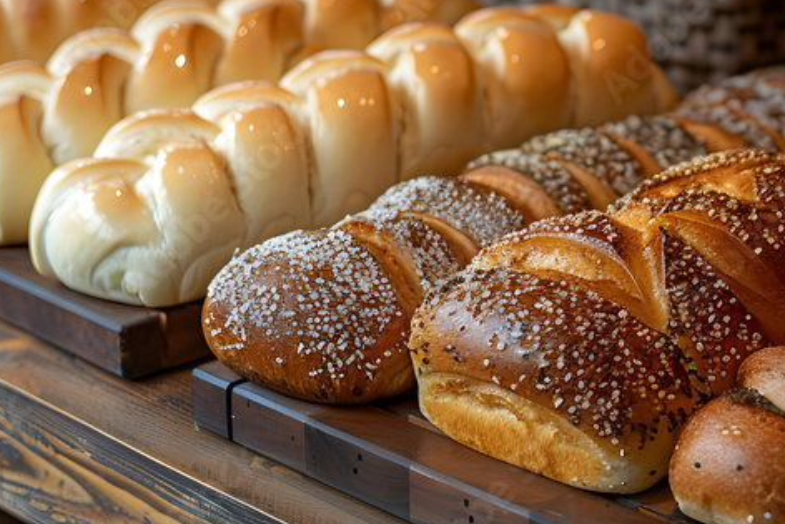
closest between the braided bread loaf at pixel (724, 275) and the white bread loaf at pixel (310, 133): braided bread loaf
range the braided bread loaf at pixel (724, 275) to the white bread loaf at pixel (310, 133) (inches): 10.4
